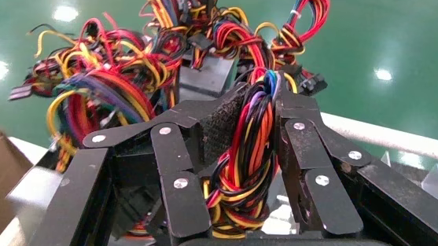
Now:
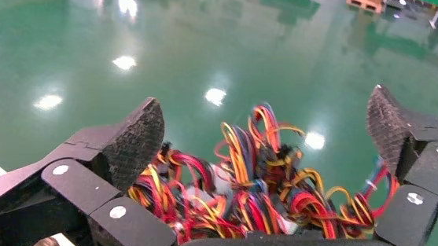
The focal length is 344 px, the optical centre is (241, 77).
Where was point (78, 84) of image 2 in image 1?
[14, 38]
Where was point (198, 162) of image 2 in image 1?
[130, 33]
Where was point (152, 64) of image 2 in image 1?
[94, 6]
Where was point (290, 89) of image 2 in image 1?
[239, 2]
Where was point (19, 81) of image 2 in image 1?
out of view
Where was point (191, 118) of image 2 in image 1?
hidden
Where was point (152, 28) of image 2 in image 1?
out of view
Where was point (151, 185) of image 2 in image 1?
[79, 56]
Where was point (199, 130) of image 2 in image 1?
hidden
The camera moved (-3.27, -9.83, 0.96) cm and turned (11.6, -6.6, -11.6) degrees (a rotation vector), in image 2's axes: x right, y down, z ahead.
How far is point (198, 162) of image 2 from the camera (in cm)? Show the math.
Same point in image 1: (130, 33)
Lens distortion: small
Without the rotation = (130, 33) rotated by (-11.6, 6.6, 11.6) degrees = (177, 86)
Disparity in y = 86 − 162 = -76 px
Pixels from centre = 86 − 77 = 9 px
Depth = (focal length × move down − pixels from centre × move ahead) ÷ disparity = (344 × (-9.83) − 9 × 0.96) ÷ (-76) = (-3381.52 − 8.64) ÷ (-76) = -3390.16 ÷ (-76) = 44.6 cm
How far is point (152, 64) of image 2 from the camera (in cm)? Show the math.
Same point in image 1: (94, 6)
Lens distortion: small
Without the rotation = (94, 6) rotated by (-11.6, 6.6, 11.6) degrees = (151, 55)
Disparity in y = 55 − 64 = -9 px, too small to triangulate
Depth ≈ 269.0 cm
